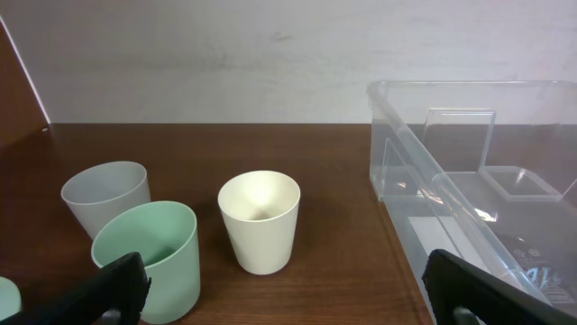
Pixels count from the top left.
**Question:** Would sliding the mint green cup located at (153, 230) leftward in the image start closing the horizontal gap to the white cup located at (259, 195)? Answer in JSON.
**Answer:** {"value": "no"}

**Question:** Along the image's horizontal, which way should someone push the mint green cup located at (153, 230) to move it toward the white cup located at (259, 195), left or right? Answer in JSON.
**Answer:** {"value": "right"}

